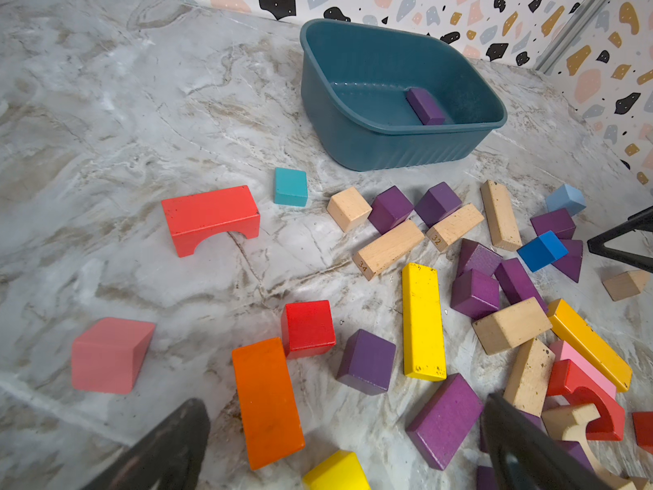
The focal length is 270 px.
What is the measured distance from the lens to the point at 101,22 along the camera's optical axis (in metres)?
0.30

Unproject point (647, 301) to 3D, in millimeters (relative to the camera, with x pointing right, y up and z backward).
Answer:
(418, -68, -324)

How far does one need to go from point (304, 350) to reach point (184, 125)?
8.64 inches

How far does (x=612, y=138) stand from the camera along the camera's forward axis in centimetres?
54.3

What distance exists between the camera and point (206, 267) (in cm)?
20.6

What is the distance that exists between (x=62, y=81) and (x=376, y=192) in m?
0.29

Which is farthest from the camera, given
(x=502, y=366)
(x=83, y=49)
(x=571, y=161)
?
(x=571, y=161)

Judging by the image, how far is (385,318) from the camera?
22.2 cm

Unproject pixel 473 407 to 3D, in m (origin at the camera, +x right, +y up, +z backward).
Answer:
(0.108, -0.112, -0.192)

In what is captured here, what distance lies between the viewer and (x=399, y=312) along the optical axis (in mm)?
229

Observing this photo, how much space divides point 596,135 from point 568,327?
538 mm

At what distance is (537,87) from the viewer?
1.928 feet

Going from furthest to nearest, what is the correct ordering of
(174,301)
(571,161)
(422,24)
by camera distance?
(422,24), (571,161), (174,301)

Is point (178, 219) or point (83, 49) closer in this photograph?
point (178, 219)

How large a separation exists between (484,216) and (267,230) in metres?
0.25

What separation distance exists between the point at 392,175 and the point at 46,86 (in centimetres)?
31.4

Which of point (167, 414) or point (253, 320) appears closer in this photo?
point (167, 414)

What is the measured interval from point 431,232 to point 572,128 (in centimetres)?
52.4

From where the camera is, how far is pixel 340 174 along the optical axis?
287 millimetres

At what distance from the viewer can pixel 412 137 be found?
0.27 metres

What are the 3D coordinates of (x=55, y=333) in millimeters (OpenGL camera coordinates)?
(-152, -47, -167)

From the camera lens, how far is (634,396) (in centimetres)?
24.9

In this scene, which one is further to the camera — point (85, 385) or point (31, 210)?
point (31, 210)
